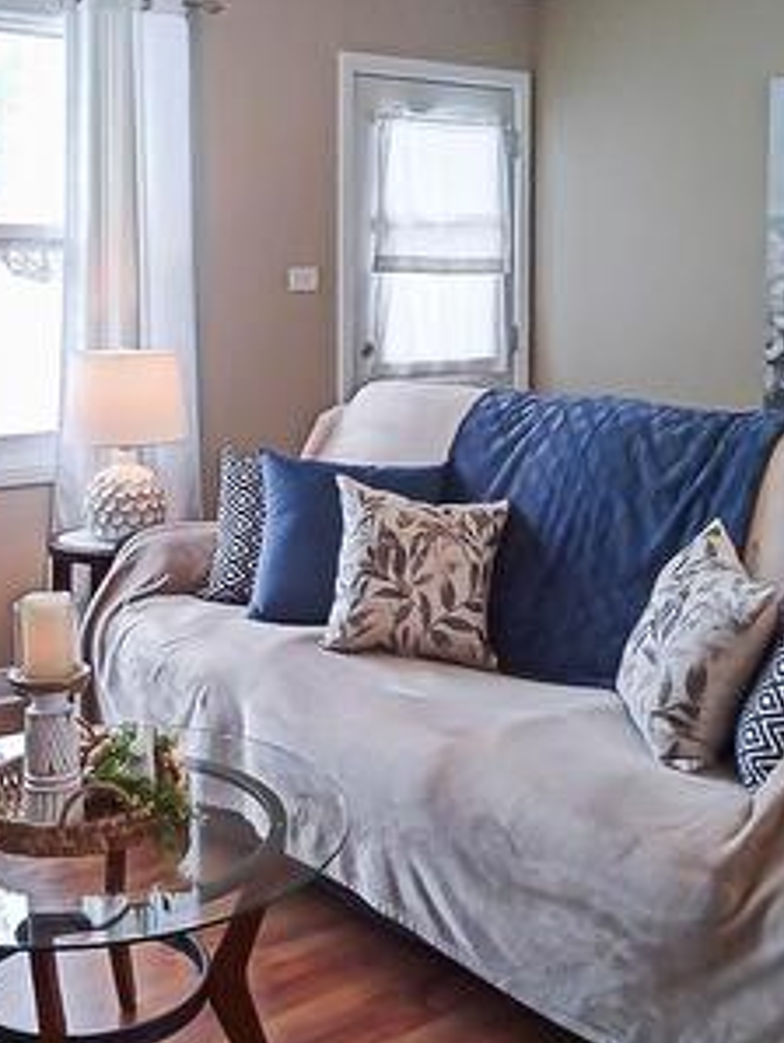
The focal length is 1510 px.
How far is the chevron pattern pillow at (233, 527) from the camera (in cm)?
364.8
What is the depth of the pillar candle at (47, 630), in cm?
214.6
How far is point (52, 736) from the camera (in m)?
2.221
